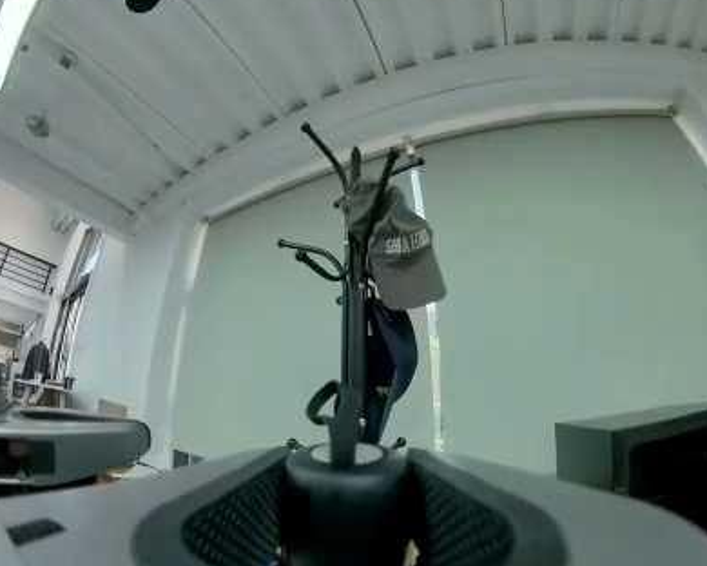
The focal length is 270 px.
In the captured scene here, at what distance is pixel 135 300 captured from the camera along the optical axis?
1.93 meters

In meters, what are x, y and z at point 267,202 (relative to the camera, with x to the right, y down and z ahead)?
(-0.621, -0.595, 1.948)

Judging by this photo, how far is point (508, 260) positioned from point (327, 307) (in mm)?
885

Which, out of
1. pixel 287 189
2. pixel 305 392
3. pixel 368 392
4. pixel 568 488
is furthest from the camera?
pixel 287 189

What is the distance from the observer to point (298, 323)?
1417 millimetres

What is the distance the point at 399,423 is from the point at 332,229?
42.75 inches

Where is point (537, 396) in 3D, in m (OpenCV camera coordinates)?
(0.700, 0.411, 0.863)

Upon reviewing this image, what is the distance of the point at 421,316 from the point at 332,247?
0.64 metres

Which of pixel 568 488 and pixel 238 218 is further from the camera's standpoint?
pixel 238 218

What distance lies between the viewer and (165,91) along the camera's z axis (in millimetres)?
1444

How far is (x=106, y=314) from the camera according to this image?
83.55 inches

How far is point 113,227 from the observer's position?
88.58 inches

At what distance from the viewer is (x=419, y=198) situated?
1428 mm

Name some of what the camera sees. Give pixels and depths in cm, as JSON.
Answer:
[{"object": "grey cap", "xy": [405, 262], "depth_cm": 45.7}]

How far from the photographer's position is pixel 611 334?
83.0 cm

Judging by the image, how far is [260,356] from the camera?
1.43m

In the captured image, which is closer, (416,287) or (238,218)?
(416,287)

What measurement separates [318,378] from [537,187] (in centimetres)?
142.4
